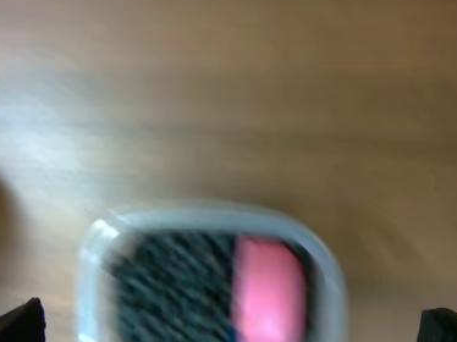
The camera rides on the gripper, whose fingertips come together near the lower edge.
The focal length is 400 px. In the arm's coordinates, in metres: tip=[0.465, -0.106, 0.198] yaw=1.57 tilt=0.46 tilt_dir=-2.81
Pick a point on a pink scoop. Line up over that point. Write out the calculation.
Pink scoop: pixel (269, 285)
Going straight down, the gripper lands at: (276, 242)
Offset right in the image ≈ -0.003 m
Offset up in the image ≈ -0.021 m
Image right, in the arm's axes = (cos(yaw), sin(yaw)) = (cos(1.57), sin(1.57)) = (0.001, 1.000)
Image up, in the arm's axes = (-sin(yaw), cos(yaw)) = (-1.000, 0.001)
Move = offset right · image right + offset up · image up = -0.003 · (0.001, 1.000) + (-0.021) · (-1.000, 0.001) = (0.021, -0.003) m
New position = tip + move = (0.465, -0.106) + (0.021, -0.003) = (0.486, -0.109) m
Distance to move = √(0.021² + (-0.003)²) = 0.021 m
Lined up before the move (within 0.02 m)? 0.021 ≥ 0.02, so no
